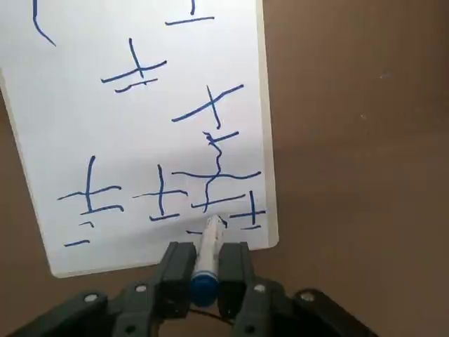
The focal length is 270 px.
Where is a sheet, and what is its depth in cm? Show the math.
Location: (132, 104)
Endpoints: (15, 140), (270, 121)
Span in the image = √((270 - 15)² + (140 - 121)²) = 256 px
True span ≈ 22.3 cm
Depth = focal length · true span / span in the image = 270 · 22.3 / 256 = 23.5 cm
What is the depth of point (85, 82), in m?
0.23
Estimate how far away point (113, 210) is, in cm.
25.2
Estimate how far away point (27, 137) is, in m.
0.23
